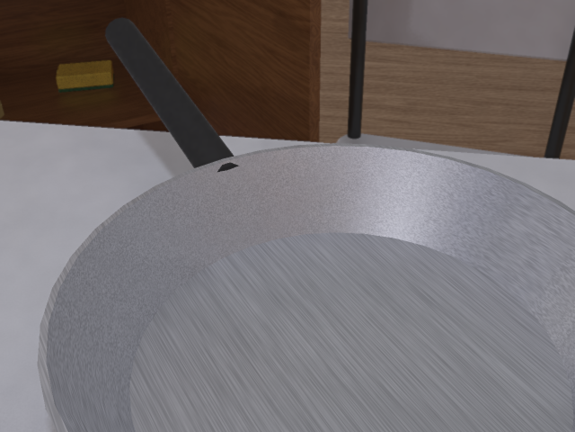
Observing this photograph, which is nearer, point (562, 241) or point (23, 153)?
point (562, 241)

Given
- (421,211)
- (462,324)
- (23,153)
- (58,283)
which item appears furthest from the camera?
(23,153)

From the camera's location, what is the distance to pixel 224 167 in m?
0.35

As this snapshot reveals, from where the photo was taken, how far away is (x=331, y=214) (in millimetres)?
363

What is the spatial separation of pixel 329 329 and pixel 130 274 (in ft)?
0.31

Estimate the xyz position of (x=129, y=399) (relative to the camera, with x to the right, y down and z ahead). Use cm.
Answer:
(-6.5, 7.5, 27.0)

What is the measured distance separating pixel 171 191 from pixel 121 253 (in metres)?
0.04

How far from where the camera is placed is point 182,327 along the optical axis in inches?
11.98

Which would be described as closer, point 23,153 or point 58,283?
point 58,283

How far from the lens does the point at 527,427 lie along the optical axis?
0.26m

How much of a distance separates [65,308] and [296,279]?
116mm

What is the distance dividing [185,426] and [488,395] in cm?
12.3

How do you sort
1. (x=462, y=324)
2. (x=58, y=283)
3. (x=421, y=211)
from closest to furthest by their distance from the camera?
(x=58, y=283)
(x=462, y=324)
(x=421, y=211)

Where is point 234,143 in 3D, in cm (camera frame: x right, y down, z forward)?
(-3.7, -5.0, 45.8)

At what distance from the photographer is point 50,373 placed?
0.23 m

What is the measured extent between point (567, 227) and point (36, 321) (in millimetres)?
253

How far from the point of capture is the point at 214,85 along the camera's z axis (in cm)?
100.0

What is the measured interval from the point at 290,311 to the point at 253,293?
0.02 meters

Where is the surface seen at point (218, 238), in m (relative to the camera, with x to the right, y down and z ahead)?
(-0.036, 0.012, 0.345)

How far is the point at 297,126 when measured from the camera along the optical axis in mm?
794

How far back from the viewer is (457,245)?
0.34m

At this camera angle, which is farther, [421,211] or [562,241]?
[421,211]

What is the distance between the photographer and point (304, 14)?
2.312 feet
